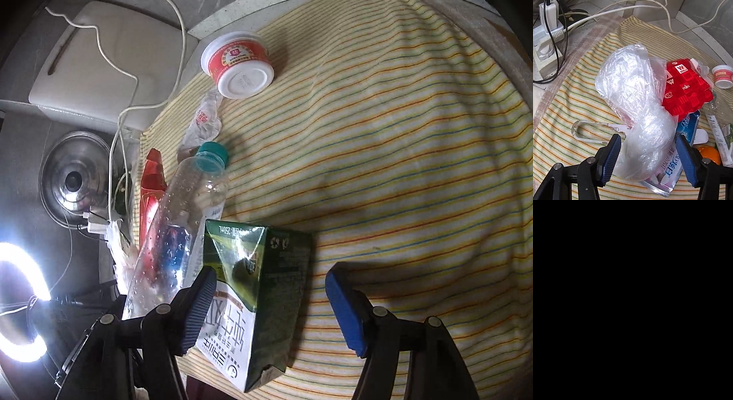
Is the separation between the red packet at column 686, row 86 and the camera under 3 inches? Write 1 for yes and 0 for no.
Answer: 0
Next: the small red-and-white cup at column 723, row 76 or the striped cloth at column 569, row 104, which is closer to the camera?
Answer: The striped cloth
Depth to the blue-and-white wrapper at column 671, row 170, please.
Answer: About 5.5 inches
